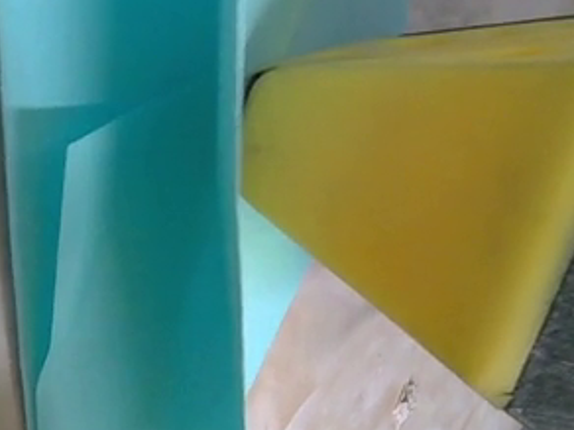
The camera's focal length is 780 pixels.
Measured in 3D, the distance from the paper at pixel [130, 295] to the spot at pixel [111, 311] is 0.003 m.
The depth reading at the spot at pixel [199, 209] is 0.095 m.
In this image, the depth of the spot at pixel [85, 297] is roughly 0.088 m.
